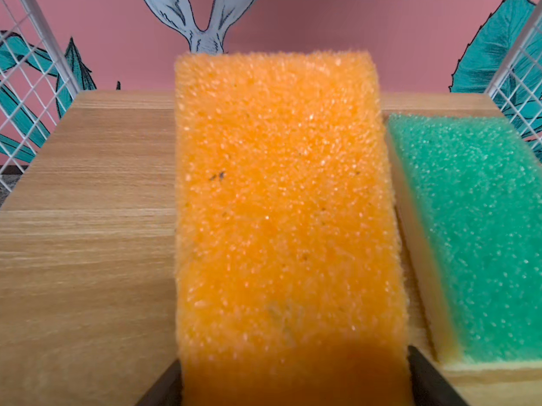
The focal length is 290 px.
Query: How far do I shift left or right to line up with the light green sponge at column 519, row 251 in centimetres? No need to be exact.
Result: right: 9
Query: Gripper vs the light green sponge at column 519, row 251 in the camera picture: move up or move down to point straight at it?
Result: up
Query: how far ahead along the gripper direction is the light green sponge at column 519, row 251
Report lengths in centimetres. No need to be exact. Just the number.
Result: 3
